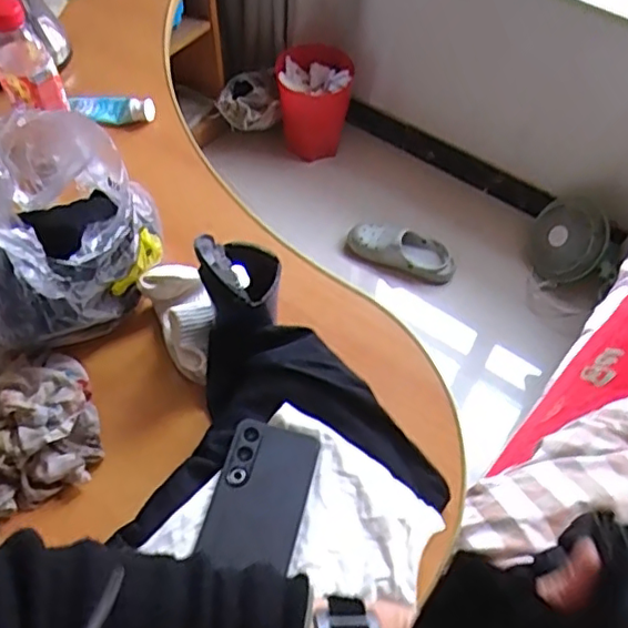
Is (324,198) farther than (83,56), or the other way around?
(324,198)

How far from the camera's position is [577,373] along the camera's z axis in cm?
106.9

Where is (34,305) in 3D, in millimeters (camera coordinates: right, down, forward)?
(-263, -8, 618)

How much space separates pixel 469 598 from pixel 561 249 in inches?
56.80

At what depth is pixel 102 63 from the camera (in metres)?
1.047

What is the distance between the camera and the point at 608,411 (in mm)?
946

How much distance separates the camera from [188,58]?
1653 millimetres

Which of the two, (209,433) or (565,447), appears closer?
(209,433)

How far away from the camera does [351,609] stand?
362 millimetres

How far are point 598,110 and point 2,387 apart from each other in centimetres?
160.2

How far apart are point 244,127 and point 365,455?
1.439 m

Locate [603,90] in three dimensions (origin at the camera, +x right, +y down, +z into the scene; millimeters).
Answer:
(741, -573, 1679)

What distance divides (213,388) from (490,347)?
2216 millimetres

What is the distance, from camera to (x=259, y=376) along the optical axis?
2.137 ft

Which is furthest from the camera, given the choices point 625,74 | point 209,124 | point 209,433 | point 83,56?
point 209,124

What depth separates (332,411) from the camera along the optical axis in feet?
2.103

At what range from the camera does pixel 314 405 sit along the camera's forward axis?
0.642 m

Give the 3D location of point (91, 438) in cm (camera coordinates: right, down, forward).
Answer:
(-21.8, 12.3, 64.3)

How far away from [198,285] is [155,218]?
8.6 centimetres

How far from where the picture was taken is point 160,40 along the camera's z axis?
1.110 meters

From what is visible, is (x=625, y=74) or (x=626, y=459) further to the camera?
(x=625, y=74)

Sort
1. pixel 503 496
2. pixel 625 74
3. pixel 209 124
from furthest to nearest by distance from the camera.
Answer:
pixel 209 124
pixel 625 74
pixel 503 496

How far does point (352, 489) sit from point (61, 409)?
0.942 feet
